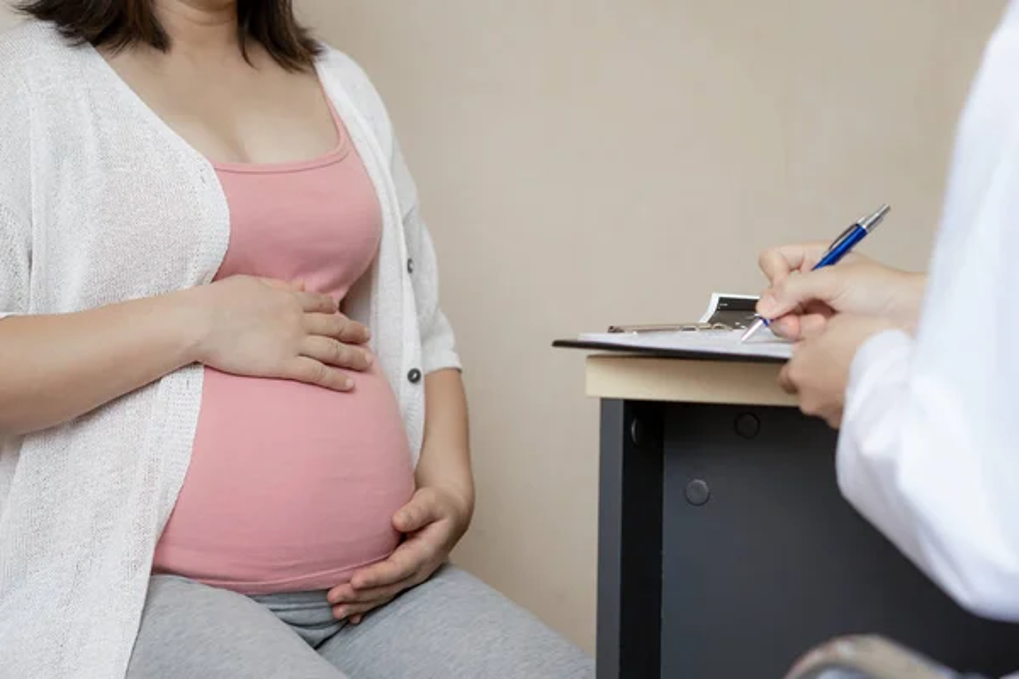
How far back from the lens is the pink tank top (centimeters)? Digits only. 170
depth of the clipboard
(in centimeters) Digits only. 151
Tell me the distance between the pink tank top at (294,435) and the clipboard at (693,336). (in centimeters) Digits only. 40
